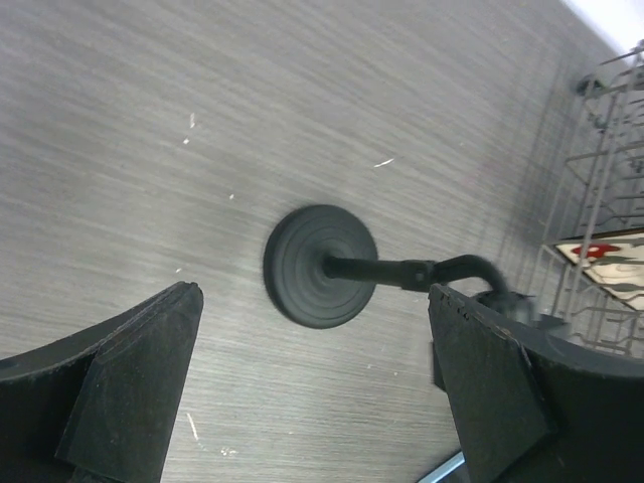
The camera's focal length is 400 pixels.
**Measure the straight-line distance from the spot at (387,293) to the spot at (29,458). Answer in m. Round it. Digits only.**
0.35

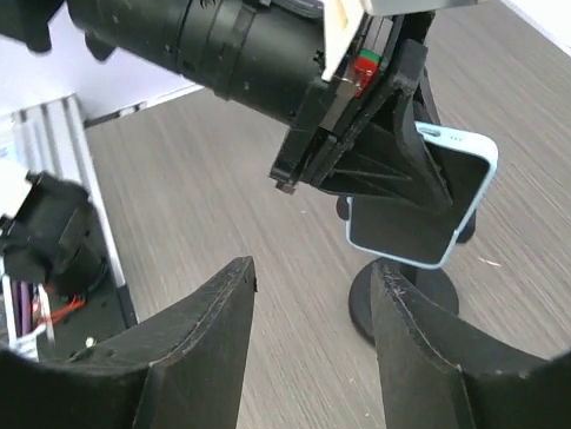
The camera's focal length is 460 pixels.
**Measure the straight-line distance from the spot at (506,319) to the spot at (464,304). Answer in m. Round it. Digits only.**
0.04

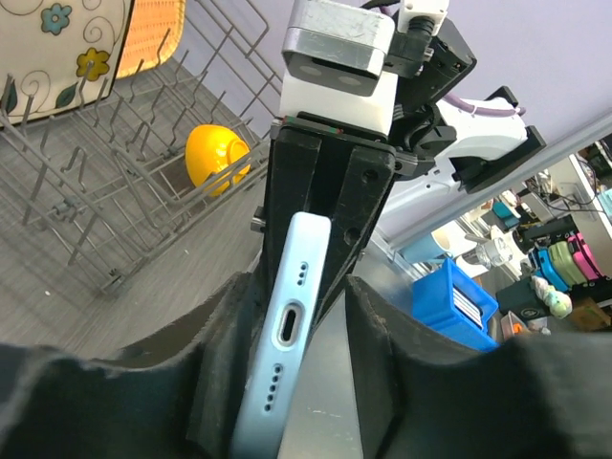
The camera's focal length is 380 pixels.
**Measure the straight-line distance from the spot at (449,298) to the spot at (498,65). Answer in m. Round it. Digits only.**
0.45

